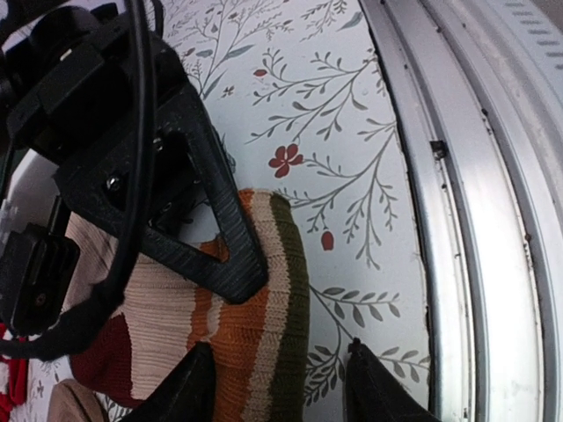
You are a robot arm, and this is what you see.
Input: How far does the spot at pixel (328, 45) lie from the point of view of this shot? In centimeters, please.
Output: It's 17.6 cm away.
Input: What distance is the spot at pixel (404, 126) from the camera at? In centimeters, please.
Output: Looks like 13.1 cm.
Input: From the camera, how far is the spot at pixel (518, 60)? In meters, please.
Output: Looks like 0.115 m.
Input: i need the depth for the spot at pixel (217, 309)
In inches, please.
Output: 4.0 in or so.
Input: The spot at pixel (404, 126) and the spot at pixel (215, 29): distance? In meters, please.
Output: Straight line: 0.215 m.
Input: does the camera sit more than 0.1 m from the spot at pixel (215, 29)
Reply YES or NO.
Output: YES
